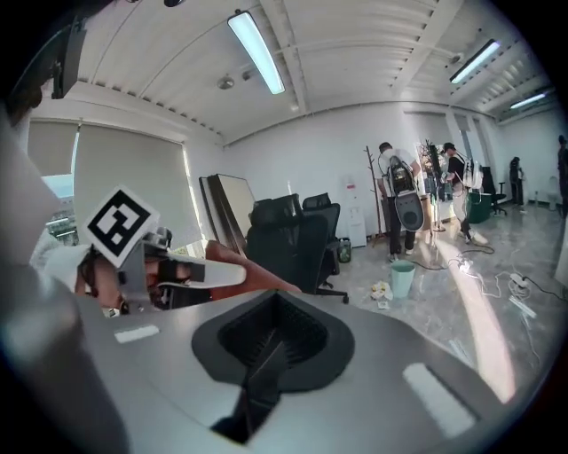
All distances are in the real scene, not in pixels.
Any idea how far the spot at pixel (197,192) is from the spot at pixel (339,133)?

2.85m.

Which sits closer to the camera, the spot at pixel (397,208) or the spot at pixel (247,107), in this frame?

The spot at pixel (397,208).

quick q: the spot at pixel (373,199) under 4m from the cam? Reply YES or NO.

YES.

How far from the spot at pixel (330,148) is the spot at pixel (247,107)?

1.74m.

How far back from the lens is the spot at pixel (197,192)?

2.13m.

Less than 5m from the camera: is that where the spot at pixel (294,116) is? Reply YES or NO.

YES.

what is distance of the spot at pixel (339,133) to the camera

2.17m.

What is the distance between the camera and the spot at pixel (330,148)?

2.28m.

